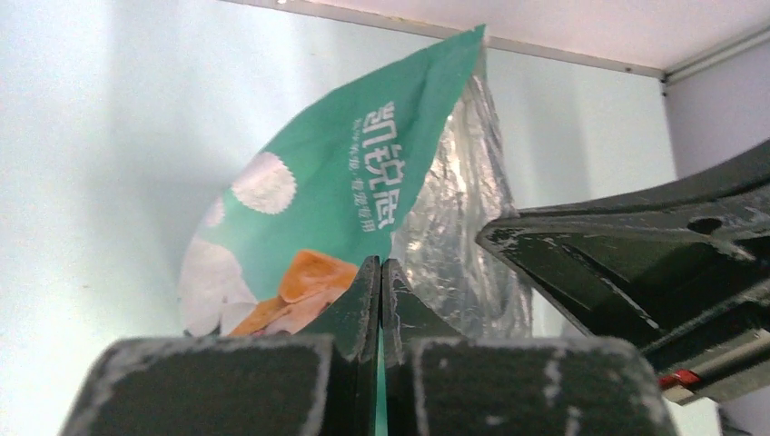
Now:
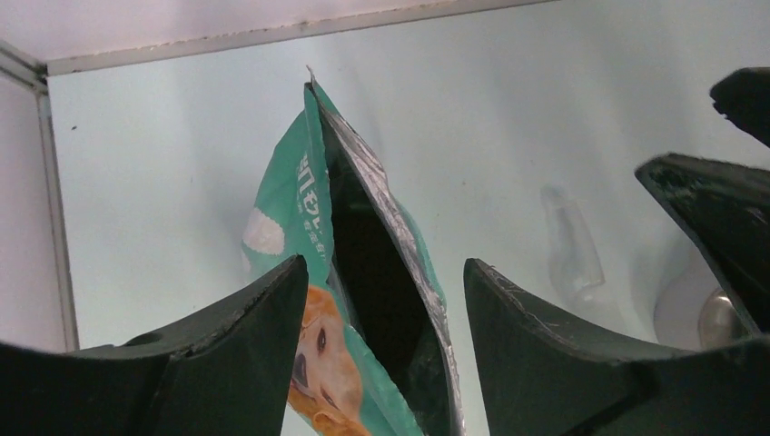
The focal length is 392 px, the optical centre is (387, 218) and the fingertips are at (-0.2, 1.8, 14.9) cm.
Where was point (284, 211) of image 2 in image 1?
[311, 164]
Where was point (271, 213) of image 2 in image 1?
[289, 163]
